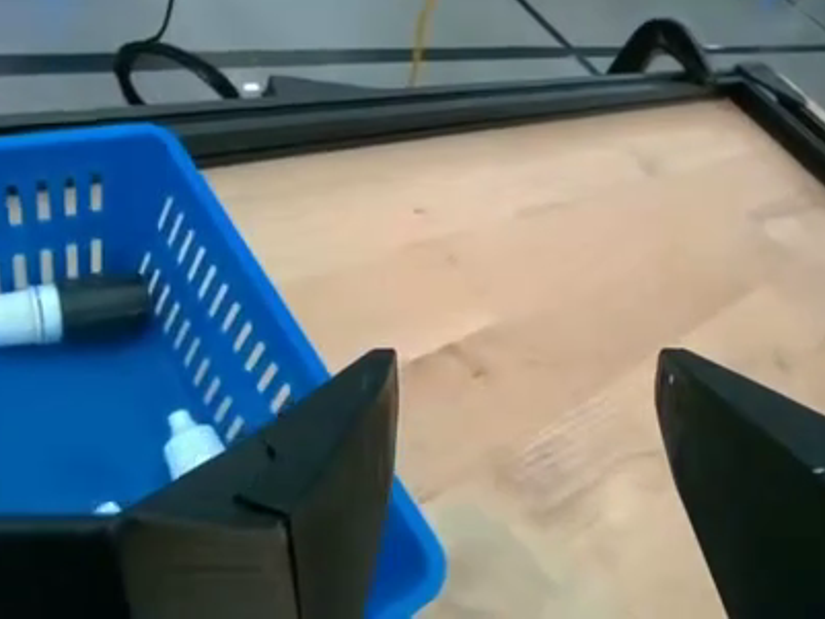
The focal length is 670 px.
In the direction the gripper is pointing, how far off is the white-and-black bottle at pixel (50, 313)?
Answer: about 7.4cm
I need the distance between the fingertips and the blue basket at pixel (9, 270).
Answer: about 16.3cm
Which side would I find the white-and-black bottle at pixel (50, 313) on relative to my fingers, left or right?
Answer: left
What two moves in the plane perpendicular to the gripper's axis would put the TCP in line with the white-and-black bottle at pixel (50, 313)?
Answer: 12.7cm left, then 2.4cm down
